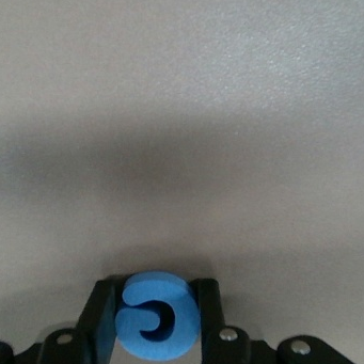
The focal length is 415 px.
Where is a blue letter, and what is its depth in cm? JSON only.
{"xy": [155, 318], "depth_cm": 15.1}
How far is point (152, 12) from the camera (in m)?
0.147
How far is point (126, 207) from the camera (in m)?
0.155
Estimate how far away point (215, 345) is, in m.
0.112
